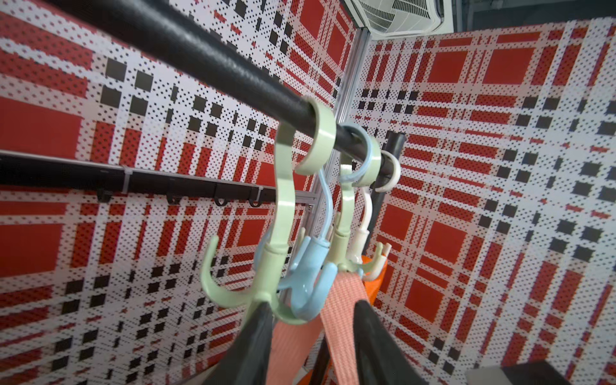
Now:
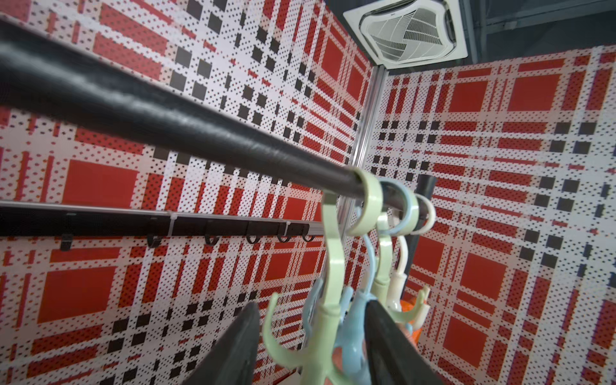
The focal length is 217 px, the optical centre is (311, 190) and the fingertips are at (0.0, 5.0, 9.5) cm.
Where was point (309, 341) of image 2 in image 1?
[254, 281]
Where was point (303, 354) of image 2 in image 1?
[247, 293]
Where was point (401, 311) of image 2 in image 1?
[361, 264]
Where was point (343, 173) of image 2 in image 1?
[298, 102]
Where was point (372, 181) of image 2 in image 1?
[326, 114]
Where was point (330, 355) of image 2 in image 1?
[275, 292]
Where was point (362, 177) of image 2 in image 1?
[315, 108]
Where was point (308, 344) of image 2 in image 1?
[253, 283]
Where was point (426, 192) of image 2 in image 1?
[394, 151]
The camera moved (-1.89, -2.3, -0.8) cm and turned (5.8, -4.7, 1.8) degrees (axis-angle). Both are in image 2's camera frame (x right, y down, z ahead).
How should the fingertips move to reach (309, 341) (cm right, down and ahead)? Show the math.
Match in image 1: (254, 281)
Lens distortion: small, but non-square pixels can throw off triangulation
Depth by eye ≈ 13.5 cm
Right of the camera ≈ -0.1 cm
Down from the camera ≈ 8.8 cm
From the fingertips = (right, down, depth) - fingertips = (-0.1, 8.8, 13.5) - (0.0, 5.0, 9.5) = (-0.1, 3.8, 4.0) cm
Between the fingers? no
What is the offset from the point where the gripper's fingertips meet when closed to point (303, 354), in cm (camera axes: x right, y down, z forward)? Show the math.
Match in image 1: (247, 293)
Lens distortion: small
Corrected for the turn = (247, 293) rotated by (-5.8, 4.7, -1.8) degrees = (267, 321)
Parallax in x = 267 - 303 = -36 px
Pixels from centre = 267 - 311 = -44 px
Depth = (focal length × move right - pixels from centre × move ahead) / parallax = (217 × (-1.89) - (-44) × (-0.8)) / (-36) = (-410.13 - 35.2) / (-36) = -445.33 / (-36) = 12.4 cm
Right of the camera ≈ -0.4 cm
Down from the camera ≈ 8.8 cm
From the fingertips = (right, down, depth) - fingertips = (-0.4, 8.8, 12.4) - (0.0, 5.0, 9.5) = (-0.4, 3.8, 2.9) cm
Between the fingers? no
